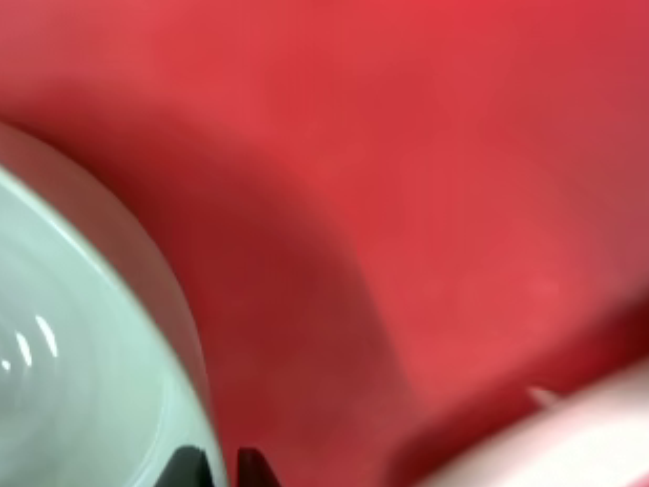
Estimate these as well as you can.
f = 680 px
From where the picture was taken, the white spoon @ (643, 441) is about 5 inches away.
Measured point to point, the point at (259, 85) and the white spoon @ (643, 441) are 3 inches apart.
Relative to the camera, the point at (593, 261) sits at a depth of 5 inches.
Judging by eye, the point at (341, 162) is 4 inches from the camera.
The camera is separated from the point at (85, 5) by 4 inches.
The camera is separated from the point at (488, 137) by 4 inches.
From where the picture was taken, the point at (259, 85) is about 4 inches away.
